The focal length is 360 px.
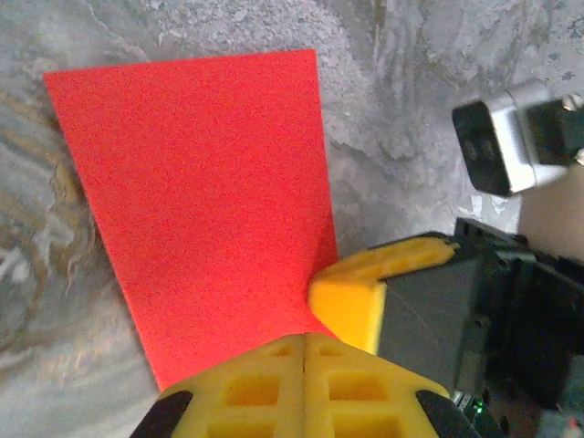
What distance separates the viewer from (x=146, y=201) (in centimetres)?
10.4

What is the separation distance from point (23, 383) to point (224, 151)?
8.4cm

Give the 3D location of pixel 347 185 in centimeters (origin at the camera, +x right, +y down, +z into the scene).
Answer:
(2.5, -1.7, 17.6)

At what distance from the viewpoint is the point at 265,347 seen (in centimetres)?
8.1

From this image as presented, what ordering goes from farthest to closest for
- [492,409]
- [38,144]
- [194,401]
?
[492,409] → [38,144] → [194,401]

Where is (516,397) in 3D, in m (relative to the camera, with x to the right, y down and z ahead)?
(0.079, 0.064, 0.127)

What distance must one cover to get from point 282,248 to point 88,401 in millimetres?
82

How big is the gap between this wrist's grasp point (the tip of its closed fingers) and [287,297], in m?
0.06

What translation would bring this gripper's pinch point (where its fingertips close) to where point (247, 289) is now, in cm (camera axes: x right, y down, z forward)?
(-2.0, -0.8, 4.5)

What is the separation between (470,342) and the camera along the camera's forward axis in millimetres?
140

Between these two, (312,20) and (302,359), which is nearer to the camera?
(302,359)

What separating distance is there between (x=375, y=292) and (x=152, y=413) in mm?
94

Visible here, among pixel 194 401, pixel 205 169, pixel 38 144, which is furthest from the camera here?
pixel 205 169

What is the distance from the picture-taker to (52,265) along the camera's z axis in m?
0.09

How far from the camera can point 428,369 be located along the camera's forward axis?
0.14m

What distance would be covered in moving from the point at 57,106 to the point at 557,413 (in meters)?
0.17

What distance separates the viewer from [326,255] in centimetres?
17.0

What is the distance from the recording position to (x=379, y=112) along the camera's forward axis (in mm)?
186

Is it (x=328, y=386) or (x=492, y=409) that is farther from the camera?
(x=492, y=409)

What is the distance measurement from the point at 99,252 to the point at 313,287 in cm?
9.0

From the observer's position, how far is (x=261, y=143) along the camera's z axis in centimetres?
13.1

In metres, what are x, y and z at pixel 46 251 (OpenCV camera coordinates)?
(-0.062, 0.008, 0.088)

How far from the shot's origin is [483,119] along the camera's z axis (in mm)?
140

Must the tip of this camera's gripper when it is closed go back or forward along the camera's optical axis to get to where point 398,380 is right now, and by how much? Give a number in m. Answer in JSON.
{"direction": "back", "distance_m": 0.027}

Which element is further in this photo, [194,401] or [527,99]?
[527,99]

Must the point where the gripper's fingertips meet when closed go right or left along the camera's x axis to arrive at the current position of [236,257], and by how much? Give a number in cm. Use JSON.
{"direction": "left", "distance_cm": 2.3}

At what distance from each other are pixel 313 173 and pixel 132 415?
0.11m
